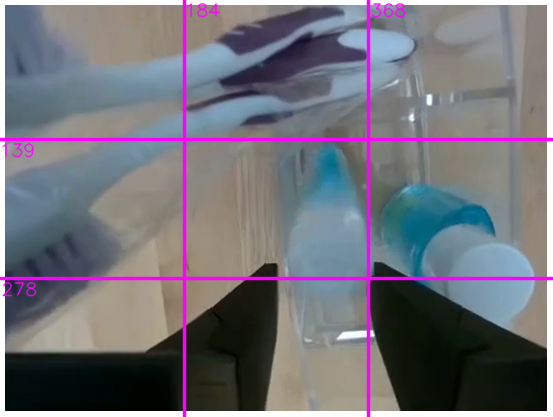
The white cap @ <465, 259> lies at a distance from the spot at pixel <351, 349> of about 0.121m.
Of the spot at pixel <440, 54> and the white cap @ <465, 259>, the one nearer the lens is the white cap @ <465, 259>.
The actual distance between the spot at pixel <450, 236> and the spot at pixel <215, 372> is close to 0.086m.
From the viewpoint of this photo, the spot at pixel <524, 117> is 0.165m away.
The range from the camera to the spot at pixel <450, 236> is 0.108m.
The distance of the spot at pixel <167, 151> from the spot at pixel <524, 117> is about 0.171m.
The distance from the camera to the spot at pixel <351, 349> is 0.199m.
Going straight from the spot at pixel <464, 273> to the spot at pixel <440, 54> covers 0.112m.
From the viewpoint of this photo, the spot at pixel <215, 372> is 0.049m away.
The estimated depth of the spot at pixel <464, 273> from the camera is 0.097m.
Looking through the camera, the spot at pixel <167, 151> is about 0.184m away.
